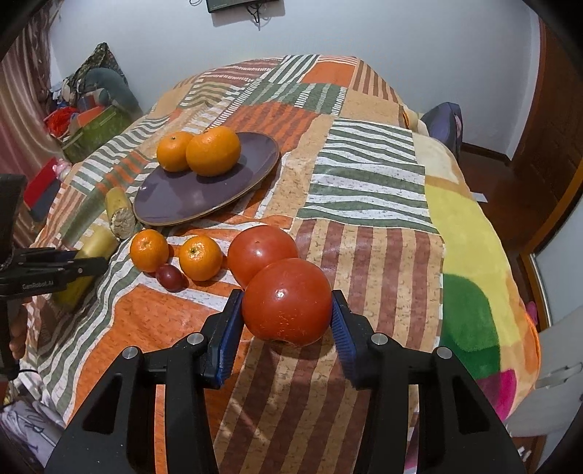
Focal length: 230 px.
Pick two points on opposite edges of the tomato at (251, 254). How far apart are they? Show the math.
Real size ≈ 4.3 cm
Opposite edges: (229, 268), (287, 234)
Size in the image = √((287 − 229)² + (268 − 234)²) = 67 px
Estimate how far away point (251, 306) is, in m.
0.098
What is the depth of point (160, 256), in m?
0.170
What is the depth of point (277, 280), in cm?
9.8
